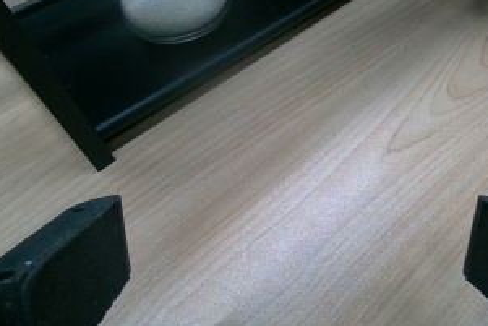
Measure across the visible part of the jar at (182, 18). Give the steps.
Actual size ~ 5.6 cm
Edge pixels: (125, 18), (222, 18)
Apparent size = 222 - 125 = 97 px
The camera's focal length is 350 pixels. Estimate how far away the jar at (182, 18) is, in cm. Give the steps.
Depth = focal length * actual size / apparent size = 350 * 5.6 / 97 = 20.2 cm
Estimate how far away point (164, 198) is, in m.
0.15
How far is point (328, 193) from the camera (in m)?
0.14
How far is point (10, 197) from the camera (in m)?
0.17
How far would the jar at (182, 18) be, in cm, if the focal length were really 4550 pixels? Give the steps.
Depth = focal length * actual size / apparent size = 4550 * 5.6 / 97 = 262.7 cm
